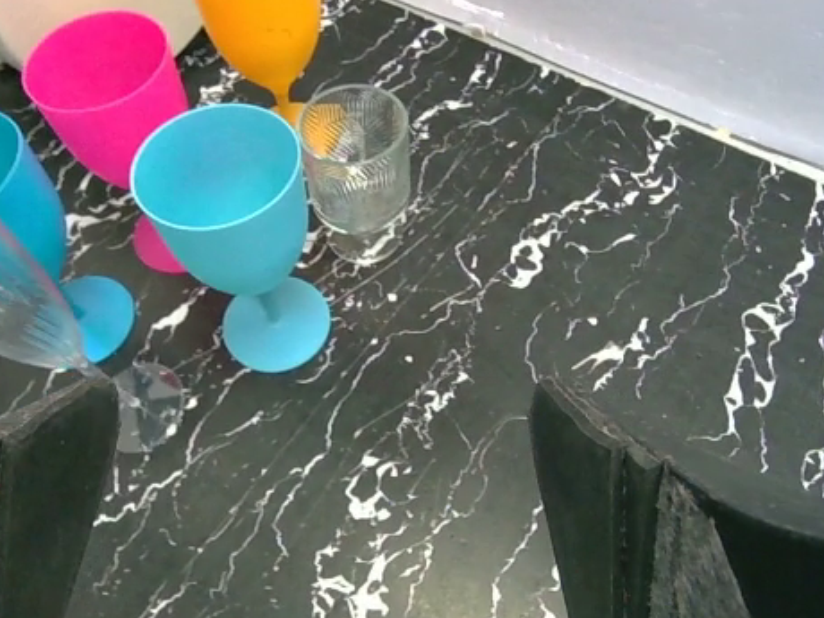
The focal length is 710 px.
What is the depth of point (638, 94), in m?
0.57
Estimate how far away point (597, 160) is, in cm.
53.8
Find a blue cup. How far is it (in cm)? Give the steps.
Pixel: (219, 178)
Opposite edges: (188, 271), (305, 198)
Size in the image = sqrt((305 - 188)^2 + (271 - 198)^2) = 138 px
Actual size ≈ 7.2 cm
Distance from the camera = focal length * actual size / size in the image = 710 * 7.2 / 138 = 37.0 cm
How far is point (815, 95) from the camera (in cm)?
50.5
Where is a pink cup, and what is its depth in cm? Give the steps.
Pixel: (103, 79)
Opposite edges: (62, 137), (164, 35)
Size in the image = sqrt((164 - 62)^2 + (137 - 35)^2) = 144 px
Actual size ≈ 8.4 cm
Distance from the camera = focal length * actual size / size in the image = 710 * 8.4 / 144 = 41.4 cm
